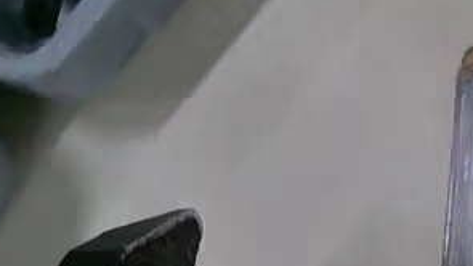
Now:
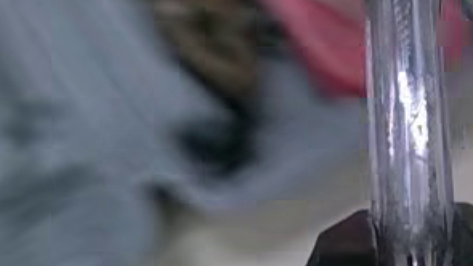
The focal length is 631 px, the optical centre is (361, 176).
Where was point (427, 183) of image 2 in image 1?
moved
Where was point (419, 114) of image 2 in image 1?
moved
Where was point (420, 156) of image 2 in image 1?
moved
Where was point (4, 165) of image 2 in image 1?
out of view
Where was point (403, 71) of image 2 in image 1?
moved
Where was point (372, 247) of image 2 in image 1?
on the gripper
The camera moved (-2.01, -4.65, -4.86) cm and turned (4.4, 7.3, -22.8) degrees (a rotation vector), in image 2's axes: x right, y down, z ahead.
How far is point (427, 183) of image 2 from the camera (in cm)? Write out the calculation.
In image 1: it moved, so can't triangulate
Depth ≈ 9.7 cm
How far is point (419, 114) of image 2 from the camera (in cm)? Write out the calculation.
In image 1: it moved, so can't triangulate
Depth ≈ 10.0 cm
